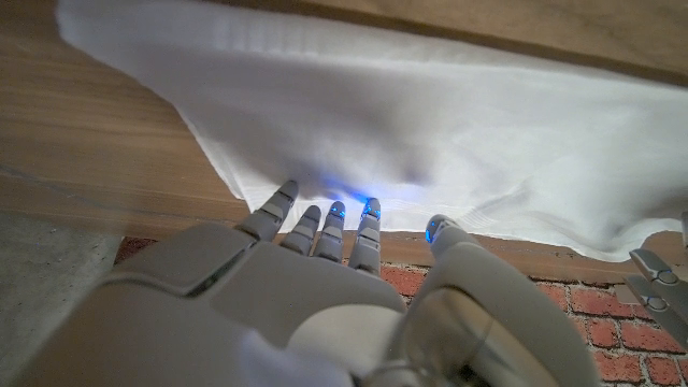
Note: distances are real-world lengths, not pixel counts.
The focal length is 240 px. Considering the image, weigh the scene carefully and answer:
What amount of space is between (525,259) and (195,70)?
51.7 centimetres

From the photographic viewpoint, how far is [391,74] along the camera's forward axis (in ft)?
0.263

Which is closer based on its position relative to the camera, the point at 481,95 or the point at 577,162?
the point at 481,95

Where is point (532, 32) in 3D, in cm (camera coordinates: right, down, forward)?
(5.7, -4.8, 7.3)

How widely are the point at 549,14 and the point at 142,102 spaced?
0.169 metres

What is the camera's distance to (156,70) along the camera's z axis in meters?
0.089

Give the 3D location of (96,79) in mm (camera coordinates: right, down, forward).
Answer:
(-114, -51, 107)

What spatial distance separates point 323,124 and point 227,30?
0.045 metres

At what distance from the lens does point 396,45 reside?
0.077 meters

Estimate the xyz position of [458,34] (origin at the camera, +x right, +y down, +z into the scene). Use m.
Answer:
(0.035, -0.049, 0.076)

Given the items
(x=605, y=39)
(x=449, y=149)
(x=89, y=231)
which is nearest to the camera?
(x=605, y=39)

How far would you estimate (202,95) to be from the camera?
3.78 inches

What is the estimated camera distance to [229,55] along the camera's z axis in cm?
7.6

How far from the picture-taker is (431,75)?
80mm

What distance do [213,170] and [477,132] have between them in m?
0.180

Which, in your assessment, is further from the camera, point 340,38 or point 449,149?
point 449,149

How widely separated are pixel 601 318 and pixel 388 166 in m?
0.861

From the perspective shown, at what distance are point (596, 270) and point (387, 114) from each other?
621 mm

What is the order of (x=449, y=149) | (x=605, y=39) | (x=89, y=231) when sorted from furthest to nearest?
1. (x=89, y=231)
2. (x=449, y=149)
3. (x=605, y=39)

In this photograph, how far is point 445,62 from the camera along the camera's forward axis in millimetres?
78

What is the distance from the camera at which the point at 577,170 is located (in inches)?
4.90

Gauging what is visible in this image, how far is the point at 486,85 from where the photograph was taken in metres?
0.082

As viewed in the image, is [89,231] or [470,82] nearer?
[470,82]
